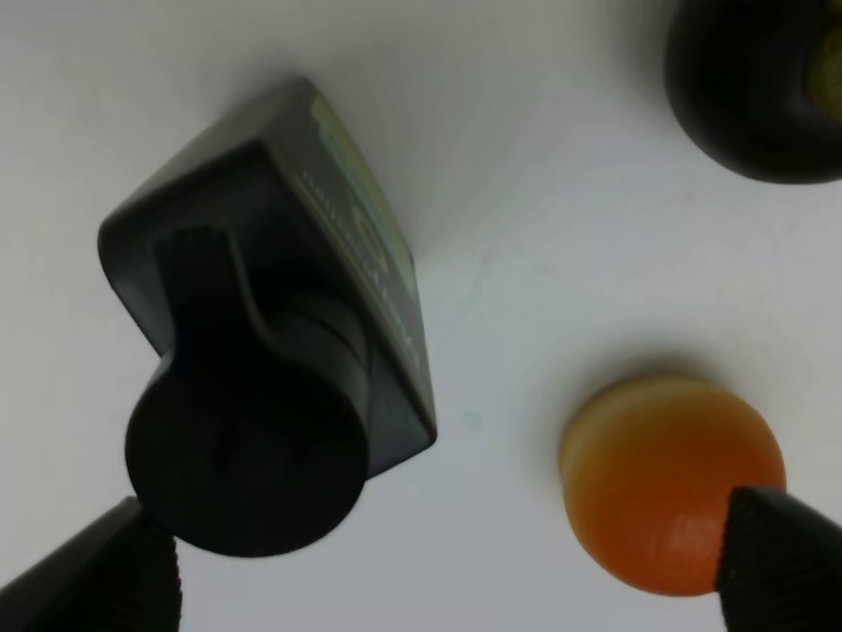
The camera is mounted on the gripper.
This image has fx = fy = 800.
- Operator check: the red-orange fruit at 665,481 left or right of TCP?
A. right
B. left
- A. right
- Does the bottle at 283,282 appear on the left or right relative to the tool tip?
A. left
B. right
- A. left
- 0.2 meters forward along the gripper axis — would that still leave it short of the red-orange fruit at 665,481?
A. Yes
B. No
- B. No
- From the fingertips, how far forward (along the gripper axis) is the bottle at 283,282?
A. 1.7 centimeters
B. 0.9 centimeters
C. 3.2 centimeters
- C. 3.2 centimeters
